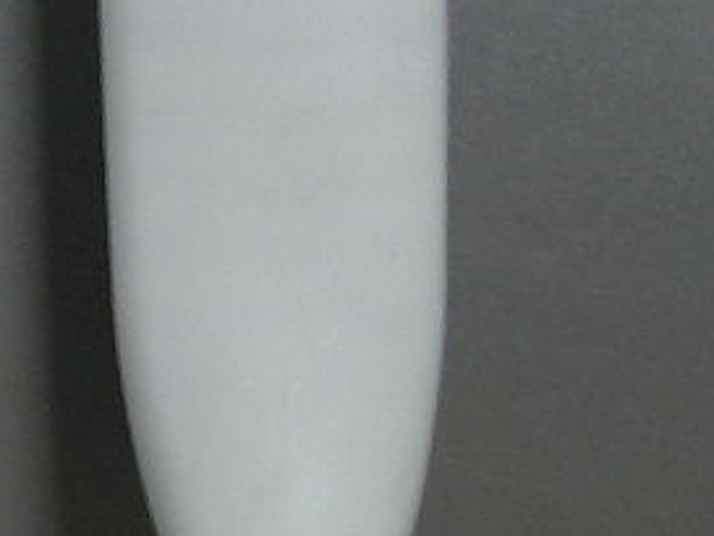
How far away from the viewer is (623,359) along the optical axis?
0.681 feet

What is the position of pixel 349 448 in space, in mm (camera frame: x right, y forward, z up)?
(-1, 146, -22)

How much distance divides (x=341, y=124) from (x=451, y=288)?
6.3 cm

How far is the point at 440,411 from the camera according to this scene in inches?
8.03

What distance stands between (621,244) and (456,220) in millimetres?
27

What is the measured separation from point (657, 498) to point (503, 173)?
0.060 metres

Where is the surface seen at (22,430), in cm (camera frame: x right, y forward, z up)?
(-5.5, 19.5, -2.7)

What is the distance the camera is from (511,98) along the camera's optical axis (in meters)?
0.204

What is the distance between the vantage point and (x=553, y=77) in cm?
20.5

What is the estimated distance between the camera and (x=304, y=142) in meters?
0.145

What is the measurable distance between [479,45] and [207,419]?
0.089 metres

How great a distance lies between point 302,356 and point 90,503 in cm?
7.1

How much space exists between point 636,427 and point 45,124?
0.360 feet

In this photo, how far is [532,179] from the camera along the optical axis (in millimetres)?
205

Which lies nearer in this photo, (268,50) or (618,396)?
(268,50)

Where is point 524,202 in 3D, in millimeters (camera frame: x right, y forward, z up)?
(27, 205, 11)

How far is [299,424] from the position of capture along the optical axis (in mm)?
144

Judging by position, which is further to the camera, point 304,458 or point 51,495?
point 51,495

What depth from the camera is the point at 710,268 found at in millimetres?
209

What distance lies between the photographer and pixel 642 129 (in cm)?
20.7
